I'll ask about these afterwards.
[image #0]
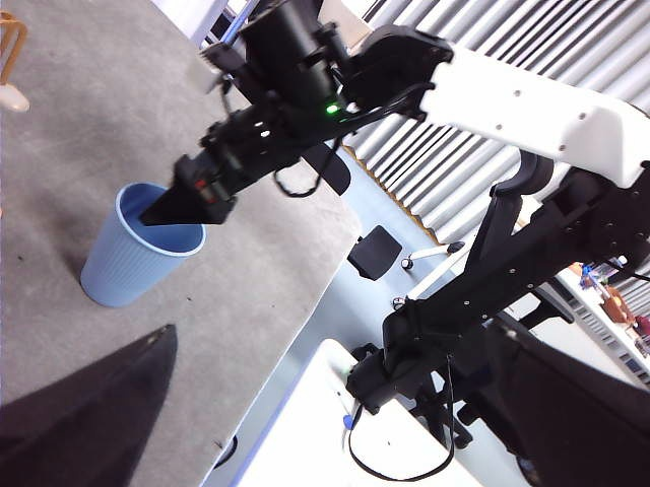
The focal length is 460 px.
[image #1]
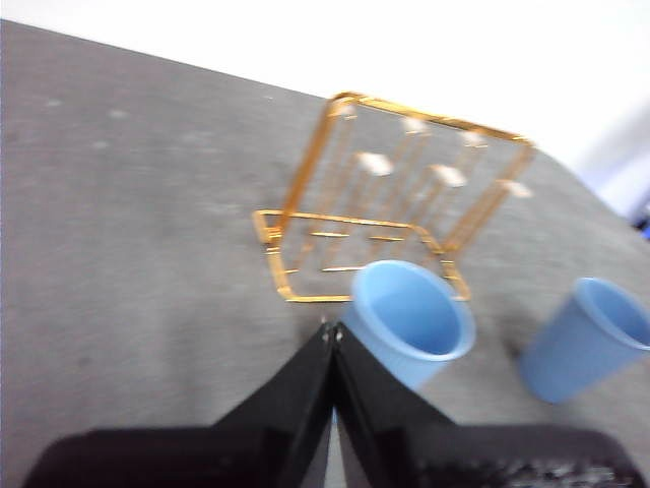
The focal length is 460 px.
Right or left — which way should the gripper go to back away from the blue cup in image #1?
left
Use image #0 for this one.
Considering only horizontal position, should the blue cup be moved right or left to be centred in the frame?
right
